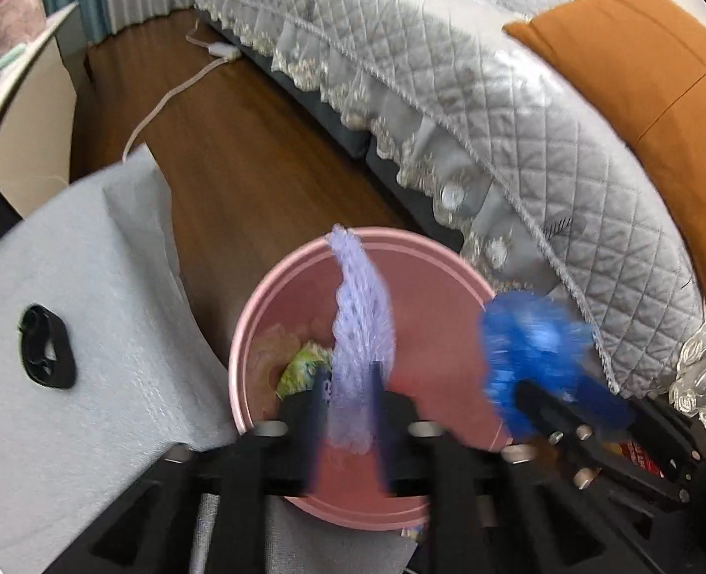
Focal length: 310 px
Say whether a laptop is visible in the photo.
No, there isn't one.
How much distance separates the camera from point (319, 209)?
0.609 metres
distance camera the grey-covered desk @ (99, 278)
0.169 metres
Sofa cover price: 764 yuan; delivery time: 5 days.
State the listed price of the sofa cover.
764 yuan
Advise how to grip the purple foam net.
Close the jaws gently around its middle, since the soft mesh squashes and stretches easily.
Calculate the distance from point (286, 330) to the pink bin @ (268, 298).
0.077 metres
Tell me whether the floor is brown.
Yes, the floor is a dark brown.
